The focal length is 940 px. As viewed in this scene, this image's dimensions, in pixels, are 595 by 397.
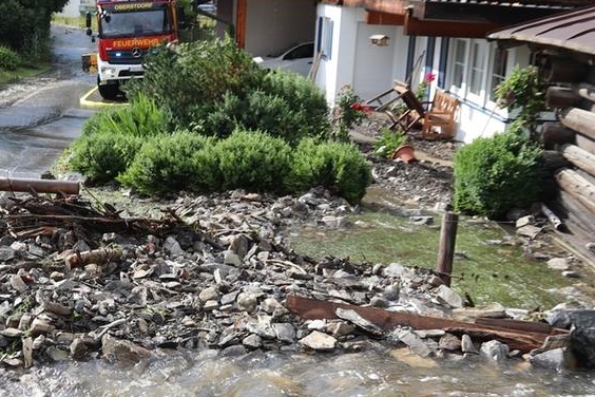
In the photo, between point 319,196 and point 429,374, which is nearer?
point 429,374

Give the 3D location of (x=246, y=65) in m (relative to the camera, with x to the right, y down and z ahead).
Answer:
(-0.89, -2.23, 16.14)

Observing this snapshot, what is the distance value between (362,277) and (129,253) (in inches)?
89.7

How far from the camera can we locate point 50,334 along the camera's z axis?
6.91m

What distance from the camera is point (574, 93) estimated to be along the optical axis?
42.8 ft

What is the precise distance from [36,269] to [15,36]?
3395 centimetres

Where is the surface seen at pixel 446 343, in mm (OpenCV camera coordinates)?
(1160, 1145, 7509)

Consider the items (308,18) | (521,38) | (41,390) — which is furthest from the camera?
(308,18)

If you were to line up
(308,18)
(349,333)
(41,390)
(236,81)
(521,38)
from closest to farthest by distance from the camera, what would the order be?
(41,390) → (349,333) → (521,38) → (236,81) → (308,18)

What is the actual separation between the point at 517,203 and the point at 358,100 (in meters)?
7.74

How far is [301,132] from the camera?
50.8ft

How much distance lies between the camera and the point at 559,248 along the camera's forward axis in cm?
1178

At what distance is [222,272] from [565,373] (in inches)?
120

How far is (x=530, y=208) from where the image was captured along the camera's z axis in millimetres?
13469

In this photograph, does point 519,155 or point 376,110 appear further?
point 376,110

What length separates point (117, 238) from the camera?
29.7 feet

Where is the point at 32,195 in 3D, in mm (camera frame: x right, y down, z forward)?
(-2529, -35, 8754)

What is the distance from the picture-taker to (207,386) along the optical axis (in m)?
6.51

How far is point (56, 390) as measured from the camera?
631 cm

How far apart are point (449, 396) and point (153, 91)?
10.8 m

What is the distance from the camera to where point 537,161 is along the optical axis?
13587mm

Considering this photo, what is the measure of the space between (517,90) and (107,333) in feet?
29.3

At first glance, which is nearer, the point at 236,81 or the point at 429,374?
the point at 429,374
